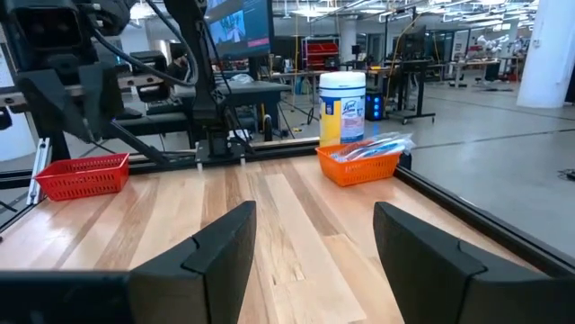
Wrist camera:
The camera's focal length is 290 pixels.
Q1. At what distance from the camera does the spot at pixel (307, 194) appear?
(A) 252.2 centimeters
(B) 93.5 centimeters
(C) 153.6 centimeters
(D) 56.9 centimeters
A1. D

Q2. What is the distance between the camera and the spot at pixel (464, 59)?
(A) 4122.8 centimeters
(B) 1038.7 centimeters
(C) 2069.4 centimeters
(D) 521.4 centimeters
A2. D

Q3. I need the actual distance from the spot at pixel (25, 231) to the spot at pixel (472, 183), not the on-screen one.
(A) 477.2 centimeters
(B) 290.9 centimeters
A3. B

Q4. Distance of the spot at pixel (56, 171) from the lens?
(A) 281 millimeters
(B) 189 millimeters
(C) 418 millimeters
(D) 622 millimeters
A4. D

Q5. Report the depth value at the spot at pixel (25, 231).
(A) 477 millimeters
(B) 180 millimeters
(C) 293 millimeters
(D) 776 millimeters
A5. A

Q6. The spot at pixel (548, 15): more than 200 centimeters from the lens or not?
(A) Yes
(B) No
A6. A

